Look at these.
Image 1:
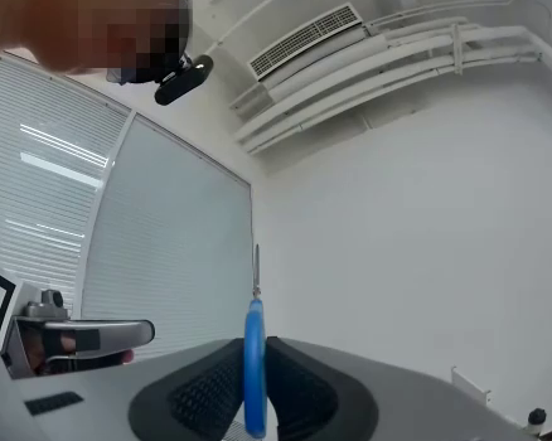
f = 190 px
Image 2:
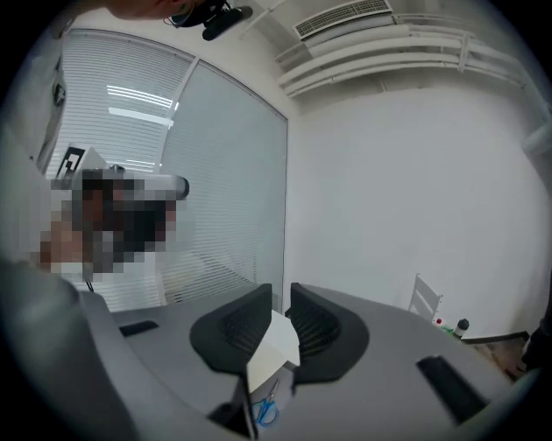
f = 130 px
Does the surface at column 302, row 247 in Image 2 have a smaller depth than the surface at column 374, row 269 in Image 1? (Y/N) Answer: N.
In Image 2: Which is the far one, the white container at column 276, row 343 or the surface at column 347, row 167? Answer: The surface at column 347, row 167.
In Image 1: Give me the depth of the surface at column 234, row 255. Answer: 4.2 ft.
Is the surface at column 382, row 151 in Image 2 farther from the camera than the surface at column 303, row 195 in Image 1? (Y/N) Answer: N.
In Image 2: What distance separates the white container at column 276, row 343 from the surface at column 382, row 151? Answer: 5.1 ft.
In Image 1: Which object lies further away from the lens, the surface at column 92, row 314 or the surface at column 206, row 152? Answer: The surface at column 206, row 152.
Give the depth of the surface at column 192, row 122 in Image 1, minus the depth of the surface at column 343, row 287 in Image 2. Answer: 0.6 ft.
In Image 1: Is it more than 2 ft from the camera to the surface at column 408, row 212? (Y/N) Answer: Y.
